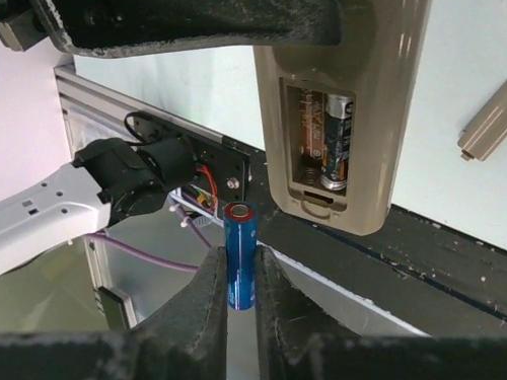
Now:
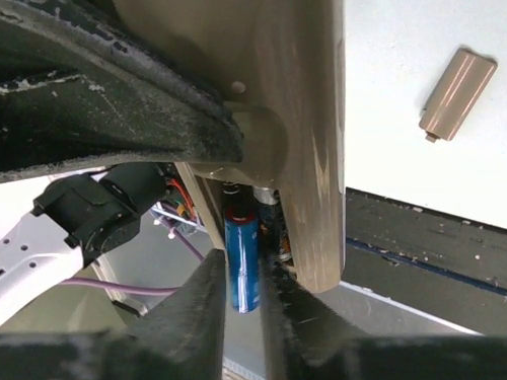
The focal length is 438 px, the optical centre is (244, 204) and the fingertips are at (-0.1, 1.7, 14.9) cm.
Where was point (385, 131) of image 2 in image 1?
[425, 146]
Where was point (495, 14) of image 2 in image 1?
out of view
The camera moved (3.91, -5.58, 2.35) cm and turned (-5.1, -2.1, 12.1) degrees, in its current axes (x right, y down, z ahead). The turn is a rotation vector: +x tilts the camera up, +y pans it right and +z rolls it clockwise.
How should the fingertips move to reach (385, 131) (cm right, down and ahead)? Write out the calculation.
Same point in image 1: (425, 146)
Lens distortion: small
With the camera's turn undone = (425, 146) rotated by (5.1, 2.1, -12.1) degrees = (427, 65)
Parallax in y = 65 - 131 = -66 px
Pixels from centre = 65 - 204 = -139 px
Depth = (focal length * move down - pixels from centre * move ahead) / parallax = (438 * (-5.58) - (-139) * 2.35) / (-66) = (-2444.04 - (-326.65)) / (-66) = -2117.39 / (-66) = 32.1 cm
Right of the camera = (x - centre x) * depth / focal length = (385 - 244) * 32.1 / 438 = 10.3 cm
Down from the camera = (y - centre y) * depth / focal length = (131 - 204) * 32.1 / 438 = -5.4 cm
From the fingertips = (right, down, depth) - fingertips = (10.3, -5.4, 32.1) - (-0.1, 1.7, 14.9) = (10.4, -7.1, 17.2) cm
Would closing now pinch that exact spot? no
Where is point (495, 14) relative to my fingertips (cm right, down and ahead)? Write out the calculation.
Same point in image 1: out of view, so can't triangulate
Estimated depth ~ 23.7 cm
Right of the camera ~ 13.7 cm
Down from the camera ~ -10.4 cm
From the fingertips = (right, down, depth) - fingertips = (13.7, -10.4, 23.7) - (-0.1, 1.7, 14.9) = (13.8, -12.1, 8.8) cm
Would closing now pinch that exact spot? no
